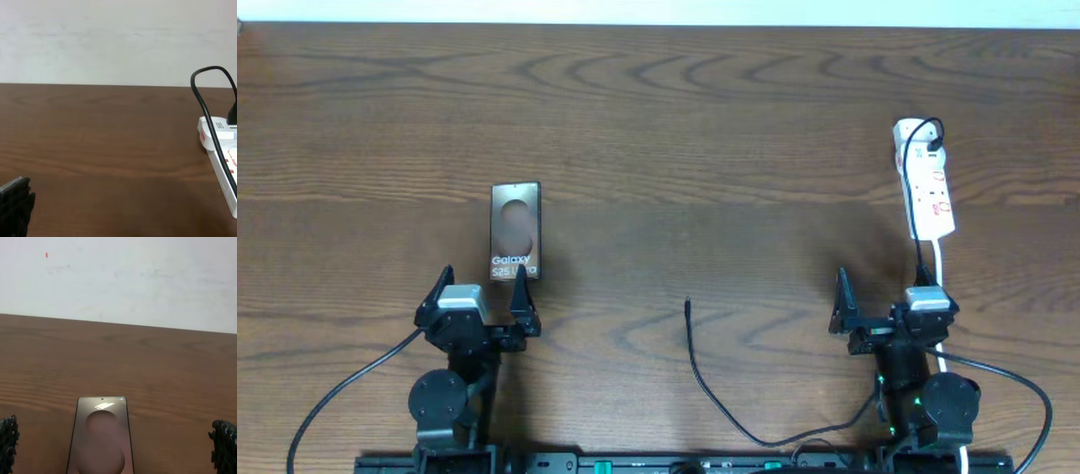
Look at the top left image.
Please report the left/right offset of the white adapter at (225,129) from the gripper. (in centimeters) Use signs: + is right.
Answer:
14.4
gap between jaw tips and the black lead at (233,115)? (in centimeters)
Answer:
28.5
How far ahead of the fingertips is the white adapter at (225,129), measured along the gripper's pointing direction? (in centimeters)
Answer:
21.9
